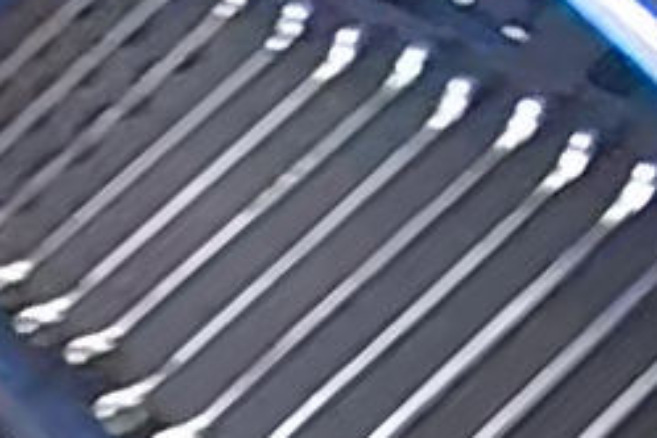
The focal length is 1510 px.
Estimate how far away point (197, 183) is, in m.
0.604
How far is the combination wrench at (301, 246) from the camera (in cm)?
59.9
